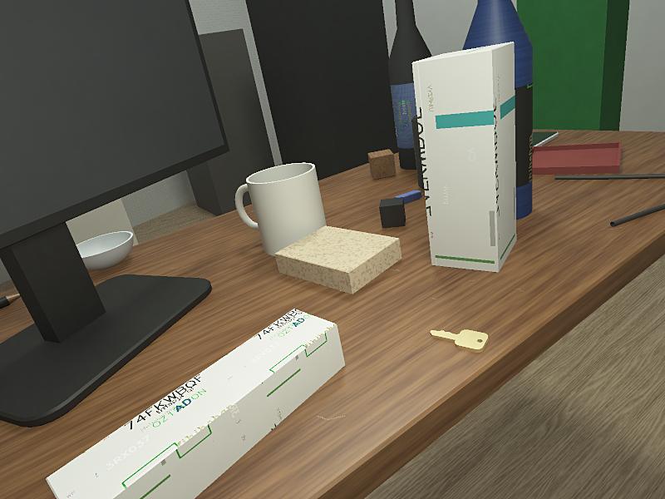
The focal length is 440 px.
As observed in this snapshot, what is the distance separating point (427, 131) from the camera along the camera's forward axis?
1.295 feet

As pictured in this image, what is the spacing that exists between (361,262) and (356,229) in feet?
0.52

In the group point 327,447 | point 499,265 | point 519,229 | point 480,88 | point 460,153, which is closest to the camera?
point 327,447

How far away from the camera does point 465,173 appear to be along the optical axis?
0.39 m

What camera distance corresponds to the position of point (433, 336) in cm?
34.4

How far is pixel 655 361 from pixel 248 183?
4.000 ft

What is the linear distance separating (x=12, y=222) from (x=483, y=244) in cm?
41.9

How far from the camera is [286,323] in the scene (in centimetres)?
32.9

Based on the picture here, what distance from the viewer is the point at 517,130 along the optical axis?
47.9 cm

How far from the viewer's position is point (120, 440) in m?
0.25

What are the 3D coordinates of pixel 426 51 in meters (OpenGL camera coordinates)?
(0.157, 0.331, -0.734)

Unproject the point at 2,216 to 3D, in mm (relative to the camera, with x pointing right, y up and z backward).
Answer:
(-278, 28, -369)

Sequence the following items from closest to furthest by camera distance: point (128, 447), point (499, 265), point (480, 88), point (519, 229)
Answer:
point (128, 447)
point (480, 88)
point (499, 265)
point (519, 229)

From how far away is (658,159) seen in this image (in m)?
0.62

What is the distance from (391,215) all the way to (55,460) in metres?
0.42

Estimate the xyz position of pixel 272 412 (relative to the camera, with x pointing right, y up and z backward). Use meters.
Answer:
(-0.039, -0.106, -0.284)

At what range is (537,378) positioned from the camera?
118.8 cm

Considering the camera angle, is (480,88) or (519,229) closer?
(480,88)

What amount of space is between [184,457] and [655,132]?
86.7 cm

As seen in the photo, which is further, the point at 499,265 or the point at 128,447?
the point at 499,265

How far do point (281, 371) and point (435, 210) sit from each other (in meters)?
0.23

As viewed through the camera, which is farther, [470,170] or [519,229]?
[519,229]

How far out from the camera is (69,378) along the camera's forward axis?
36.6 cm
